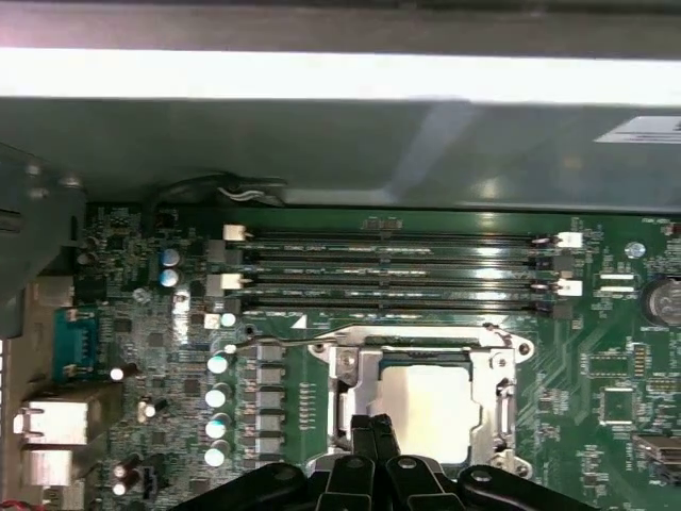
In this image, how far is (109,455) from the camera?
191 mm

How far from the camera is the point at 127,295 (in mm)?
193

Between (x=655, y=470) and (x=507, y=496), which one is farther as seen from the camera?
(x=655, y=470)

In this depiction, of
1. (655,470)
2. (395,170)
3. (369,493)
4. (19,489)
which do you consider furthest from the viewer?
(655,470)

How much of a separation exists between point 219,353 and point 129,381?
1.78 inches

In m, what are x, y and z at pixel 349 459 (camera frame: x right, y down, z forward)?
(0.003, 0.052, 0.111)

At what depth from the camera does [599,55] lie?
0.05m

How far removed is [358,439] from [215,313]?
0.297 ft

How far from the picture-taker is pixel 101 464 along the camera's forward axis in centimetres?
18.9

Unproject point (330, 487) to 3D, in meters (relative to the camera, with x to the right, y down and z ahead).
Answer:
(-0.002, 0.052, 0.097)

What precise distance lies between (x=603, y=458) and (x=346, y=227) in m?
0.16

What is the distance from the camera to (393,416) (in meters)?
0.18

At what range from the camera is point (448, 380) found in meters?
0.18

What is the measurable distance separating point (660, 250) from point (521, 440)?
4.32 inches

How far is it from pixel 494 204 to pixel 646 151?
3.28 inches

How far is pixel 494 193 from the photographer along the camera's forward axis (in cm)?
16.5

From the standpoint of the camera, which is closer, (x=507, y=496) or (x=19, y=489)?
(x=507, y=496)

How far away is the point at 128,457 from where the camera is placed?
0.19m

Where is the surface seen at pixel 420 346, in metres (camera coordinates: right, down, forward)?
(0.037, 0.038, 0.191)

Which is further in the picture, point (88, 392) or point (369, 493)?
point (88, 392)

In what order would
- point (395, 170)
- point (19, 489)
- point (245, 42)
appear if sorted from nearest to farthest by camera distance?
point (245, 42)
point (395, 170)
point (19, 489)

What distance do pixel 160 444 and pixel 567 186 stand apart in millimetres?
202

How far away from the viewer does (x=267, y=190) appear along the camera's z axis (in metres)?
0.18
